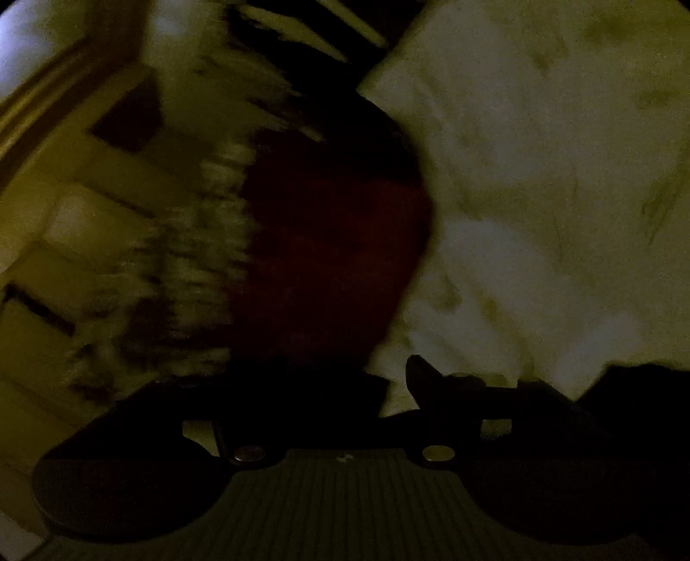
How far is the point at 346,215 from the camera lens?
348mm

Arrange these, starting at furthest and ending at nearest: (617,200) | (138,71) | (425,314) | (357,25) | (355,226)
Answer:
(138,71) > (357,25) > (355,226) > (425,314) > (617,200)

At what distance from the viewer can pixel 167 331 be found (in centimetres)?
35.1

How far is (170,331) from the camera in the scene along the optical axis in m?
0.352

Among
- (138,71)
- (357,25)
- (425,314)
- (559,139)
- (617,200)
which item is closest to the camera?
(617,200)

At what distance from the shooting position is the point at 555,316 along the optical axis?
5.41 inches

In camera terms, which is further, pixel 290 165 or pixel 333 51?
pixel 333 51

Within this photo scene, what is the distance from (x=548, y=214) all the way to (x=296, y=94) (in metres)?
1.625

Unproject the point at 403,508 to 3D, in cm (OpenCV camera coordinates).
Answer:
(1.0, 3.9, 4.4)

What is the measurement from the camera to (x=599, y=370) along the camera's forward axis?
4.03 inches

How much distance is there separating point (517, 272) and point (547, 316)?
4.0 cm

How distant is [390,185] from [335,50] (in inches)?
51.72

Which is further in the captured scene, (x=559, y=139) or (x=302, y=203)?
(x=302, y=203)

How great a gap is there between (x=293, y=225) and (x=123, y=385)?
0.297 m

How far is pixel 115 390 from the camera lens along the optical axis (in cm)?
32.1

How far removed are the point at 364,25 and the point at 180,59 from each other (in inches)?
43.15

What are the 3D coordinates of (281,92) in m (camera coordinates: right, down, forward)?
(-0.321, -0.956, 1.478)

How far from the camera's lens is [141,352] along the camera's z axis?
1.104 ft

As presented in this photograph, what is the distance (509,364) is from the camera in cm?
15.3

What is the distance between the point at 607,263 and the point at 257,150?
14.74 inches

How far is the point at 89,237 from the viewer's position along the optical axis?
119.9 centimetres

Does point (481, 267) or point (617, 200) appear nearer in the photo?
point (617, 200)

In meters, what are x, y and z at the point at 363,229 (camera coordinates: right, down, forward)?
(0.021, -0.049, 0.342)
